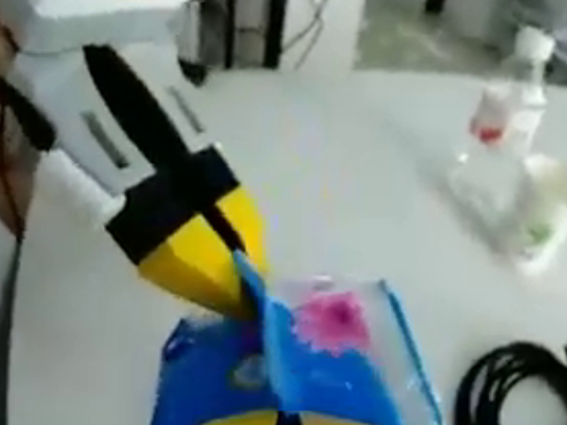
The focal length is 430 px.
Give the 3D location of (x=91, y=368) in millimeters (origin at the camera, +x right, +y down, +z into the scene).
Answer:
(-114, 92, 227)

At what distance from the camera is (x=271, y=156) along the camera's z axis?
0.418 meters

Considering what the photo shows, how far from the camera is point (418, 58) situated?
3098 millimetres

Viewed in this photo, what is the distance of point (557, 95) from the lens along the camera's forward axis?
73.6 centimetres

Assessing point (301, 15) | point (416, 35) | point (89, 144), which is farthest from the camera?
point (416, 35)

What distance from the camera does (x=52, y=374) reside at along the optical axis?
0.219 meters

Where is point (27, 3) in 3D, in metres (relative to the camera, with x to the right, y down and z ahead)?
(-0.079, -0.066, 0.106)

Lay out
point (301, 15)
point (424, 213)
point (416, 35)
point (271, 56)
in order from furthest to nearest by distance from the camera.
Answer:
point (416, 35)
point (301, 15)
point (271, 56)
point (424, 213)

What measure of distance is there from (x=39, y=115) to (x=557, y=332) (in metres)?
0.357

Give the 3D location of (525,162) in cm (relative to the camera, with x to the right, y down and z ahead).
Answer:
(19.8, -4.2, 31.7)

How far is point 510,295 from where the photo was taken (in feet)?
1.014

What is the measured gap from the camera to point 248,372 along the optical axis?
5.40 inches

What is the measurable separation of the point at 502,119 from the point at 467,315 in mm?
174

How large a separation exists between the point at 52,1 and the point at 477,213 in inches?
15.13

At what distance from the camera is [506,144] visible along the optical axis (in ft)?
1.138

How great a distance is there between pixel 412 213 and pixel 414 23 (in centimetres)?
409.8

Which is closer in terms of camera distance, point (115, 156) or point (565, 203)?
point (115, 156)

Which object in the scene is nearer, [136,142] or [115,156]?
[115,156]

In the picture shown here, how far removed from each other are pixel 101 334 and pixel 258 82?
15.62 inches

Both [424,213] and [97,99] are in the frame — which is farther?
[424,213]

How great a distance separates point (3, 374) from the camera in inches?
9.16

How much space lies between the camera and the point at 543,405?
23.2 centimetres

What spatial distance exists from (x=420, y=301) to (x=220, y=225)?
18.9 cm
